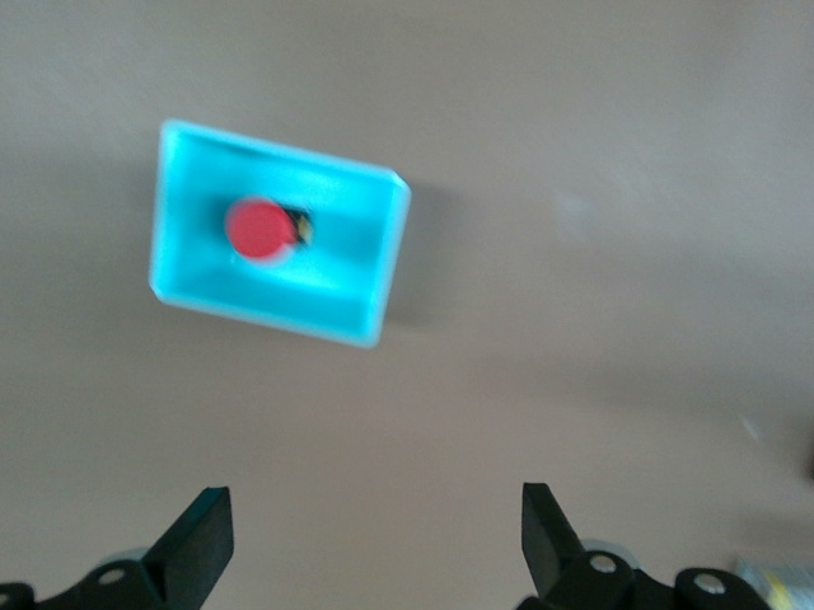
Measured in the wrist cam image, the red button at [261, 229]'s vertical distance from the end effector's aim line is 9.9 centimetres up.
In the gripper's forward direction, the gap from the tips to the red button at [261, 229] measures 13.6 centimetres.
Relative to the jaws, the side-to-side position of the red button at [261, 229] is 7.8 centimetres left.
